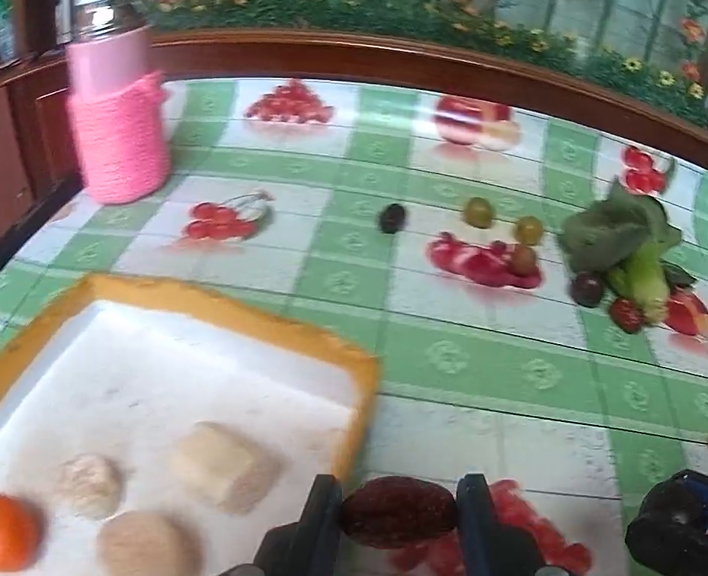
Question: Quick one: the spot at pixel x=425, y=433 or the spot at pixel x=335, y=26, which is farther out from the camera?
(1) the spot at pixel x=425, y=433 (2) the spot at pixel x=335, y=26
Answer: 2

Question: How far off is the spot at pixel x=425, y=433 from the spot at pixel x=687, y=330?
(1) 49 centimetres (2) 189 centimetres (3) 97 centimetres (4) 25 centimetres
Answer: 4

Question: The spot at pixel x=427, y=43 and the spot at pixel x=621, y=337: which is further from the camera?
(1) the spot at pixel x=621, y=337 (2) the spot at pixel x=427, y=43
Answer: 2

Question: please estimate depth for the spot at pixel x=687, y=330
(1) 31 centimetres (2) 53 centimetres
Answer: 1

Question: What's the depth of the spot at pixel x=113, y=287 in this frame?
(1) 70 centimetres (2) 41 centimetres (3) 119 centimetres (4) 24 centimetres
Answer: 4

